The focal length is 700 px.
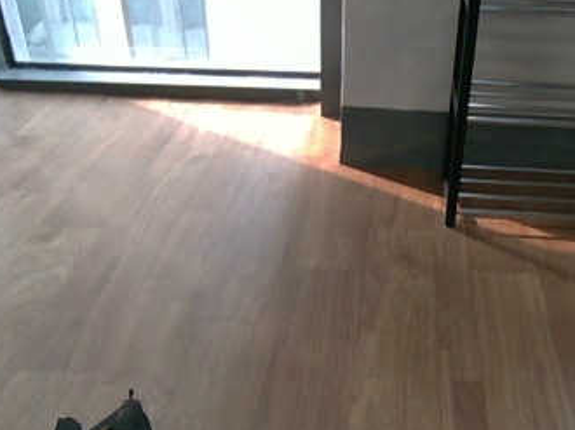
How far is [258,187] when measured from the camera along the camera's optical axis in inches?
50.76

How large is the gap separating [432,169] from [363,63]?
0.249 meters

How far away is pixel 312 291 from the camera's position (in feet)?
3.226

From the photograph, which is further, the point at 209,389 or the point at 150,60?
the point at 150,60

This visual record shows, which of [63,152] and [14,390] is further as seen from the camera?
[63,152]

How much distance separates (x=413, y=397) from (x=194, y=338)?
29.4 cm

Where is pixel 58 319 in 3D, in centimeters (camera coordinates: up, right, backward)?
(-14.1, -30.3, -95.4)

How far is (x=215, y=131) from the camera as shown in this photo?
1.523 meters

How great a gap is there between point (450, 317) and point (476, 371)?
0.112 meters

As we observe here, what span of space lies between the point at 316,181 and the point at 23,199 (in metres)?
0.513

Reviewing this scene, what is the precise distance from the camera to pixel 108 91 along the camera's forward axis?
172.1 cm

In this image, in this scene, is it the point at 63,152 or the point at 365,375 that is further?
the point at 63,152

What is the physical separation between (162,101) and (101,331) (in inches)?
34.25

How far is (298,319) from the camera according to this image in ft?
3.036

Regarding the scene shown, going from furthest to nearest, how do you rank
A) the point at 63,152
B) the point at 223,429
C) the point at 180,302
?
the point at 63,152
the point at 180,302
the point at 223,429

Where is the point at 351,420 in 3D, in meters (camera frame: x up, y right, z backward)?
(-0.229, 0.071, -0.756)

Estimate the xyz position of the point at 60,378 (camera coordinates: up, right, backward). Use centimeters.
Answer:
(-19.6, -26.9, -84.6)

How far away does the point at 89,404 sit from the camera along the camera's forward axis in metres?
0.804

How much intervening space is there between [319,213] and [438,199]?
21.5cm

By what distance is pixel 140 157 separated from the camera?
4.653 ft

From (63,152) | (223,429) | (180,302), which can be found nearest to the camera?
(223,429)

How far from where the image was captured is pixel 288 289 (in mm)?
991

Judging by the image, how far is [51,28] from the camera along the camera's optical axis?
1762 millimetres
